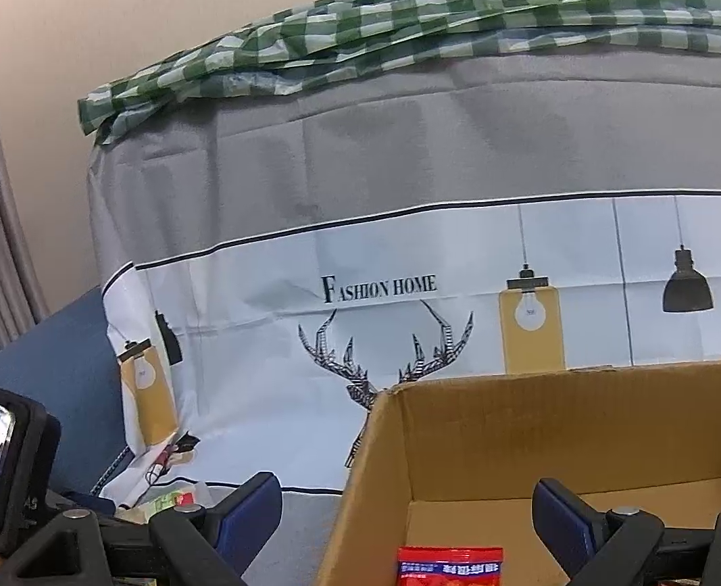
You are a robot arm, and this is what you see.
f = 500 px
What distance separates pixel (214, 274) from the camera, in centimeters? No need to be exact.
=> 57 centimeters or so.
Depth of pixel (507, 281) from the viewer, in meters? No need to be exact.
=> Close to 0.48 meters.
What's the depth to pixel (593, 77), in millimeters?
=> 455 millimeters from the camera.
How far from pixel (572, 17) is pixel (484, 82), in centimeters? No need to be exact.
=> Roughly 13 centimeters in a straight line.
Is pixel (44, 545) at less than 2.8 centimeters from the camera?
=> no
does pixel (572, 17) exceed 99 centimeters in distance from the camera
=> no
